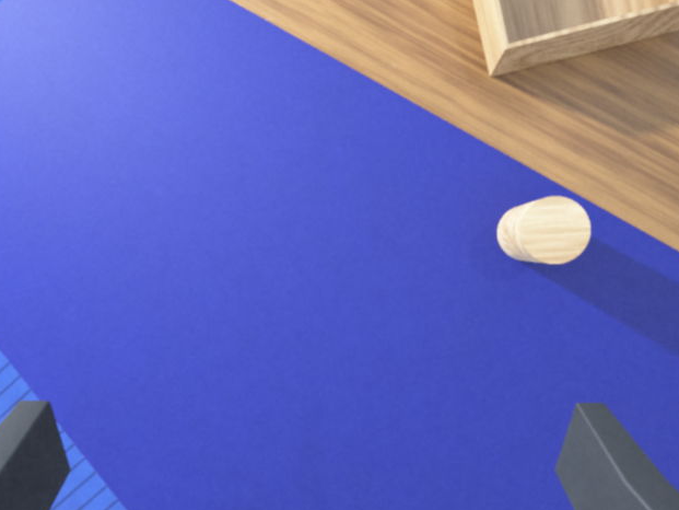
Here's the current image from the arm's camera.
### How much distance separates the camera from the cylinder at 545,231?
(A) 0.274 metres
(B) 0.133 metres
A

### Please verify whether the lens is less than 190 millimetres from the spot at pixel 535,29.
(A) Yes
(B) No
B

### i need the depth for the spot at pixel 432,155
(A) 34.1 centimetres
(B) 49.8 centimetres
A

